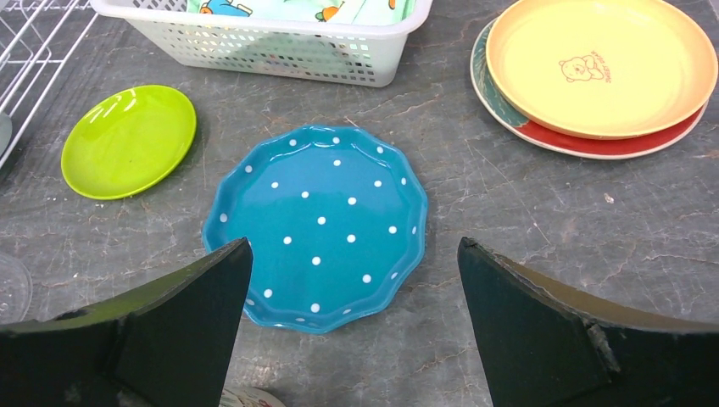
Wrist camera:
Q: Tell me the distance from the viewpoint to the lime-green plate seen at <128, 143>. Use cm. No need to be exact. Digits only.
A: 41
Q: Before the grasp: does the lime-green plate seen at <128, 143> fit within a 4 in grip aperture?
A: No.
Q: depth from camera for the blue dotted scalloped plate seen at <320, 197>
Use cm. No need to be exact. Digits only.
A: 34
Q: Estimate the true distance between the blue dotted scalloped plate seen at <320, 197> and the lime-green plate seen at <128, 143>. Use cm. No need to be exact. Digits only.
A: 24
